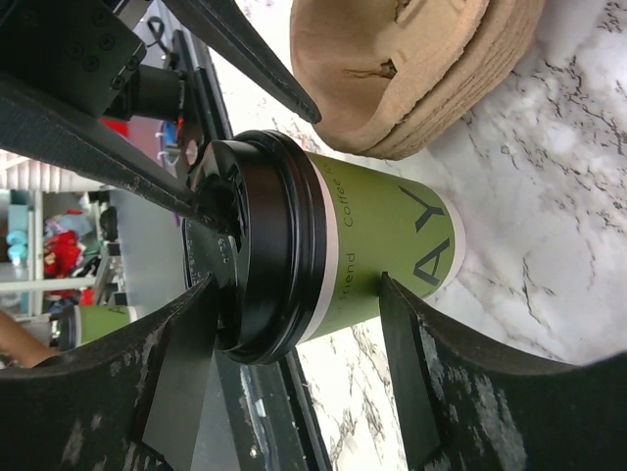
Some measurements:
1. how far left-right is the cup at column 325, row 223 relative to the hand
0.9cm to the right
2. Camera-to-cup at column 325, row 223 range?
12.1cm
